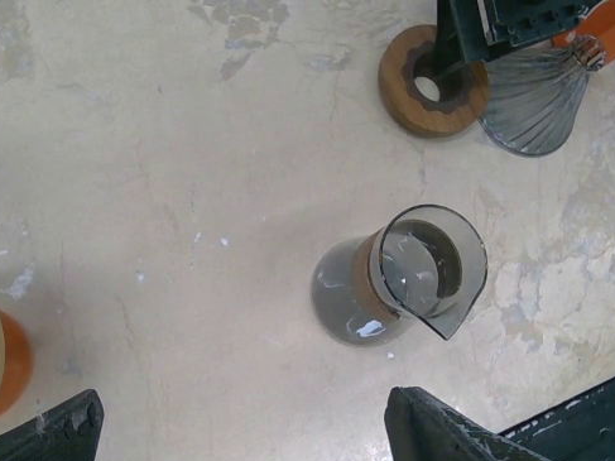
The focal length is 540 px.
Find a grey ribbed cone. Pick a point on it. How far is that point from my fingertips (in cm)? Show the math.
Where the fingertips would meet: pixel (254, 400), depth ≈ 14.8 cm
Grey ribbed cone: pixel (537, 76), depth ≈ 50.1 cm
Forward = object depth - fingertip depth = 50.1 - 14.8 = 35.3 cm
Right of the fingertips ≈ 24.4 cm
Down from the fingertips ≈ -24.1 cm
Straight-line distance = √(forward² + right² + down²) = √(35.3² + 24.4² + (-24.1)²) = 49.2 cm
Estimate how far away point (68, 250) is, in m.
0.409
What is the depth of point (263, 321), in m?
0.433
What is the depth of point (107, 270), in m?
0.413
